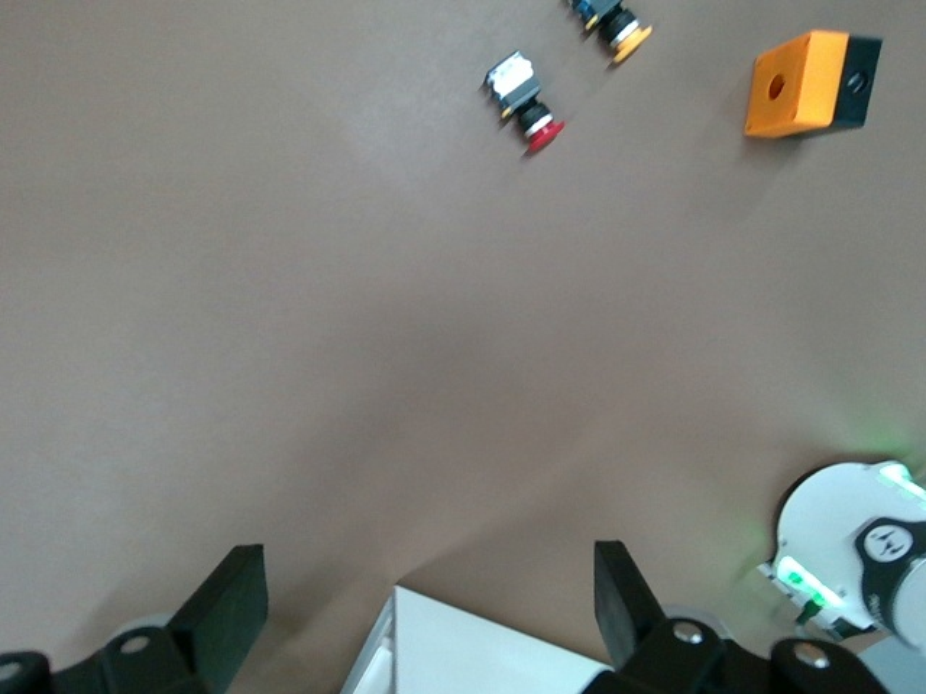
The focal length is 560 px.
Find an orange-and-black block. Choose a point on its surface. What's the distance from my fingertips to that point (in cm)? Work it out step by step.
Where the fingertips would meet: at (429, 553), depth ≈ 16.4 cm
Orange-and-black block: at (812, 83), depth ≈ 46.5 cm
Forward = object depth - fingertip depth = 46.5 - 16.4 = 30.1 cm
Right of the fingertips ≈ 30.1 cm
Down from the fingertips ≈ -28.4 cm
Distance = sqrt(forward^2 + right^2 + down^2) = sqrt(30.1^2 + 30.1^2 + (-28.4)^2) = 51.2 cm
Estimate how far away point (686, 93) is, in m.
0.53
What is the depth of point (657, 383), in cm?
59.4
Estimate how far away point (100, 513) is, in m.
0.55
